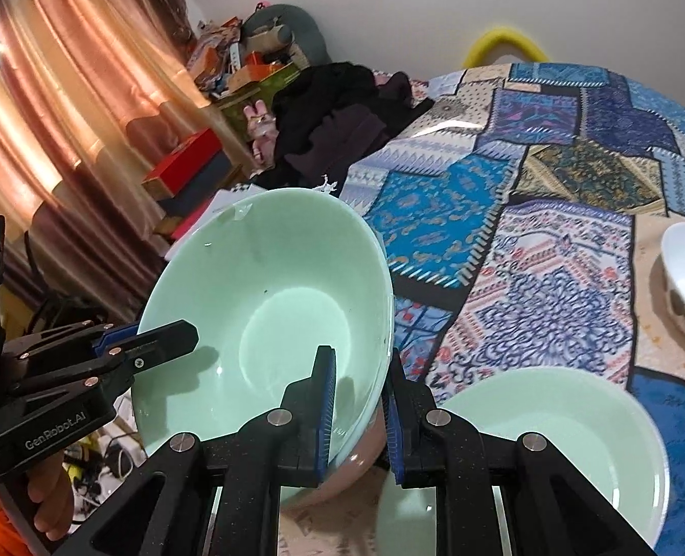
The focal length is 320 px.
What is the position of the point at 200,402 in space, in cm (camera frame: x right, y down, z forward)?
(-7.9, 6.8, 15.2)

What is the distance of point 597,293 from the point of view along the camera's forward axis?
0.217 m

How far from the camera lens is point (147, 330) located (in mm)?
154

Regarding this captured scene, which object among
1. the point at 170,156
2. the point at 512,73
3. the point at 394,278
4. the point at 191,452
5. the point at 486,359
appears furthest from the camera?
the point at 170,156

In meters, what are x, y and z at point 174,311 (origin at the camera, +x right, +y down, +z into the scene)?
(-0.097, 0.019, 0.163)

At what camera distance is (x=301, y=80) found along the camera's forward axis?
27.06 inches

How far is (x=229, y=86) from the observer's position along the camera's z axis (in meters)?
1.273

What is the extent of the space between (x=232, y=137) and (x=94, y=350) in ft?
5.469

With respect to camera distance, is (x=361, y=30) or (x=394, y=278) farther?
(x=361, y=30)

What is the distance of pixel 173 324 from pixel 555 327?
0.880 feet

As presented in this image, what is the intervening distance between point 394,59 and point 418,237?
1.423 metres

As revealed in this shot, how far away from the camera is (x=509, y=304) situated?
10.10 inches

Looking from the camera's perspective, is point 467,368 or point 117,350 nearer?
point 117,350

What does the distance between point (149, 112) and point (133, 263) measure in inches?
32.00

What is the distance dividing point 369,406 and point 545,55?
1554 mm

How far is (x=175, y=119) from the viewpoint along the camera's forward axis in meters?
1.359

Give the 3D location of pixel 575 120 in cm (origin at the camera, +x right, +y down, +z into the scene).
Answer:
(43.8, -30.1, 42.1)

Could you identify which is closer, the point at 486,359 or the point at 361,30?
the point at 486,359

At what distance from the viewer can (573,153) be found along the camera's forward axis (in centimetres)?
33.8

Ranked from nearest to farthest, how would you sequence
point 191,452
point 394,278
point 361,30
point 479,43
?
1. point 191,452
2. point 394,278
3. point 479,43
4. point 361,30

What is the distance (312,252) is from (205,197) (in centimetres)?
95.3

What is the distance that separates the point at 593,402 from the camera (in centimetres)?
14.8

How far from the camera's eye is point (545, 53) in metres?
0.889
